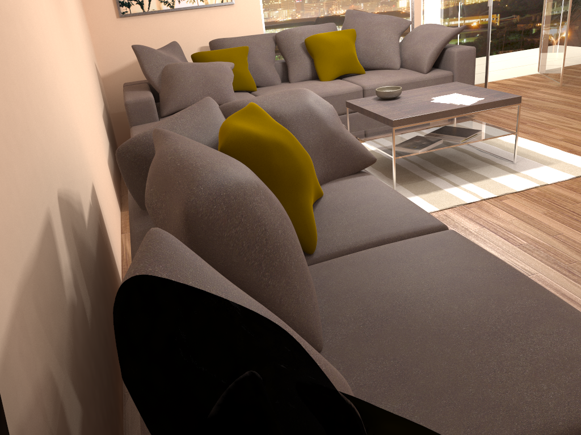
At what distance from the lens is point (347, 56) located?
534 centimetres

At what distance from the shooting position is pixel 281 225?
149 centimetres

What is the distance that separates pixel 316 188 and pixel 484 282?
2.90 ft

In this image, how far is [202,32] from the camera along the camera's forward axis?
18.7ft

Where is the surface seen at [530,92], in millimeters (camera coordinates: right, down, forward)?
(3016, -1570, 6315)

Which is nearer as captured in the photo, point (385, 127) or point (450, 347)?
point (450, 347)

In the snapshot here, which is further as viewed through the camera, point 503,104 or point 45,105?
point 503,104

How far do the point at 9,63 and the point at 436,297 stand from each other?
1.46 m

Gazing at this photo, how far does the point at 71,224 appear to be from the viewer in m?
1.87

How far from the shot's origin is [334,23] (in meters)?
5.79

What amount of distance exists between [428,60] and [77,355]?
4646 mm

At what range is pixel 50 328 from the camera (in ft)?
4.17

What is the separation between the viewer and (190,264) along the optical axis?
0.94m

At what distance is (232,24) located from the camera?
5.76 m

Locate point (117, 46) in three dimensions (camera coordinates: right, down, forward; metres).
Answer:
(-1.89, -1.87, 5.48)

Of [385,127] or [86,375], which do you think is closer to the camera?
[86,375]

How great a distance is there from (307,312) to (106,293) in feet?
4.18

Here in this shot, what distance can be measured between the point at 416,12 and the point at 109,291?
550cm

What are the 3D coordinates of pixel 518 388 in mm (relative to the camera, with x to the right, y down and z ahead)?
(555, 416, 1222)

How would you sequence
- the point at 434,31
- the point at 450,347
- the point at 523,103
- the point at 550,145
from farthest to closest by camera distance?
the point at 523,103
the point at 434,31
the point at 550,145
the point at 450,347

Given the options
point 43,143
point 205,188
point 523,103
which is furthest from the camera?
point 523,103

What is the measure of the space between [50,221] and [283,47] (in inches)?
175

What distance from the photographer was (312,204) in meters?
2.23
